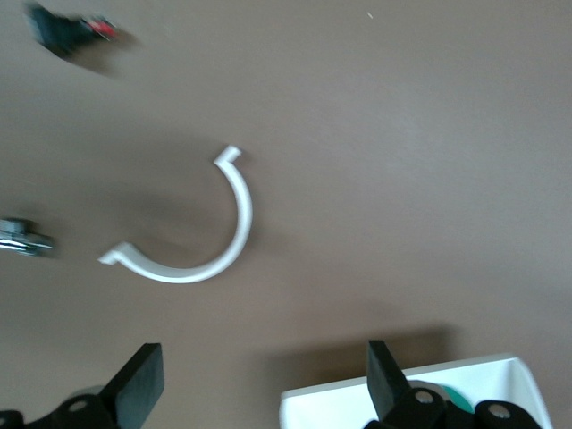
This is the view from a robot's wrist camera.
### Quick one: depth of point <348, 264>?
Approximately 16.3 in.

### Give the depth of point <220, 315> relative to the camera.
I'd say 16.7 in.

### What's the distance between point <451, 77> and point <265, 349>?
approx 15.1 in

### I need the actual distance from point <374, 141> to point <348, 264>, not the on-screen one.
I get 5.8 in.

